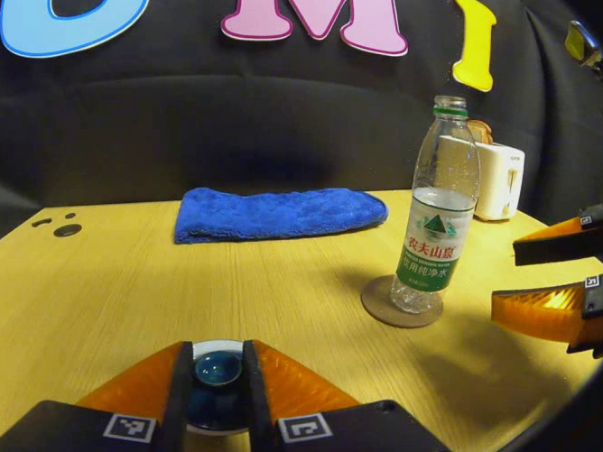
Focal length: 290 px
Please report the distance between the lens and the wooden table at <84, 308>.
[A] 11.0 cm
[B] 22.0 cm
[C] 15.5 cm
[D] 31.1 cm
[B] 22.0 cm
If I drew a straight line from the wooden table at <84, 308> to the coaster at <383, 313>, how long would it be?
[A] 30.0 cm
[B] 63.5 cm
[A] 30.0 cm
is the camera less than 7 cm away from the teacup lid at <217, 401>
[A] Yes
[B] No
[B] No
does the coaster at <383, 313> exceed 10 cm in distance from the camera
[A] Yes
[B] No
[A] Yes
